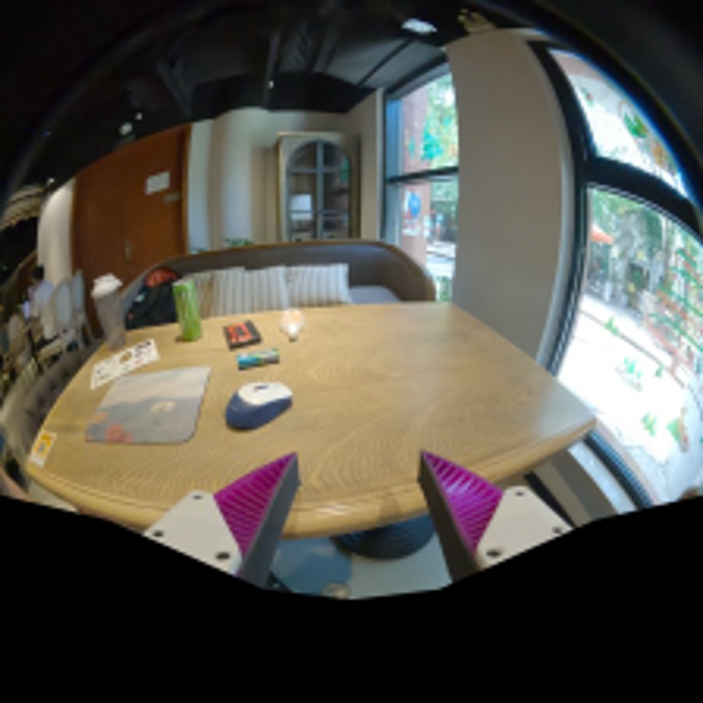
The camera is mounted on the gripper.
quick q: the surface at (425, 538) under 48 cm from the cam?
[A] No [B] Yes
A
The surface at (340, 343) — depth?
[A] 60.9 cm [B] 39.9 cm [C] 26.1 cm [D] 92.9 cm
A
How much distance separates the camera from the green cup near (189, 312)?
[A] 58.8 cm [B] 92.5 cm
A
Find the depth of the small box near (243, 334).
[A] 61.5 cm [B] 32.8 cm
A
